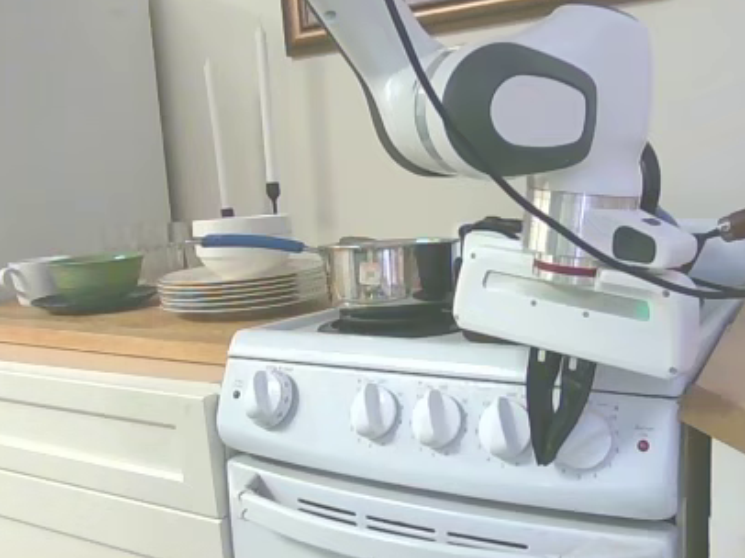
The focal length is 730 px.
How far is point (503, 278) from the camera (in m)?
0.586
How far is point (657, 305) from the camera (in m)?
0.509
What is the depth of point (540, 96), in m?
0.464
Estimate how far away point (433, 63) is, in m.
0.500
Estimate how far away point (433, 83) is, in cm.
48.0
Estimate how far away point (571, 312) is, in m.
0.550
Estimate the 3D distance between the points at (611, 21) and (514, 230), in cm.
17.5
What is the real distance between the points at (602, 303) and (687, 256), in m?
0.070
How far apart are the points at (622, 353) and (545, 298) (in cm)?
7.3
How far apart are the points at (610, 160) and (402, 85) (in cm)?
16.1
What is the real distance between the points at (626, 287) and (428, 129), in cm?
17.9
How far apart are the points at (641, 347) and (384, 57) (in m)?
0.287
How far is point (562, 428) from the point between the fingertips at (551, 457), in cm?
3.6
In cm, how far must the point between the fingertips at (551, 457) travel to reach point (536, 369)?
7.5
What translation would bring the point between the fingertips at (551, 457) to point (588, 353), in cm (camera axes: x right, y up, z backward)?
2.2, 9.0, 4.6
